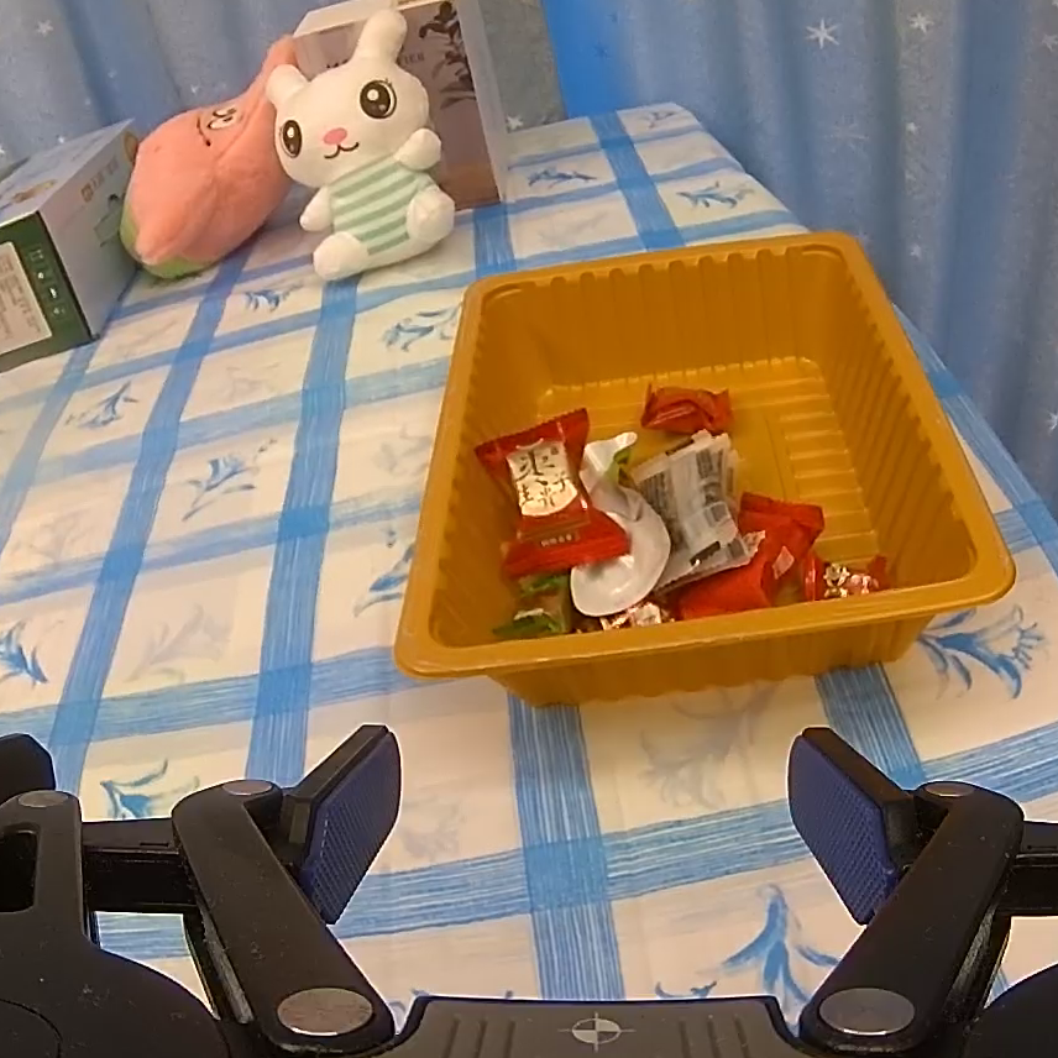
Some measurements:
[INFO] measured depth of the green box: 25.2 inches
[INFO] the red snack near <559, 530>/the pink plush near <209, 179> closer to camera: the red snack
[INFO] more distant: the orange plastic tray or the white bunny plush near <352, 134>: the white bunny plush
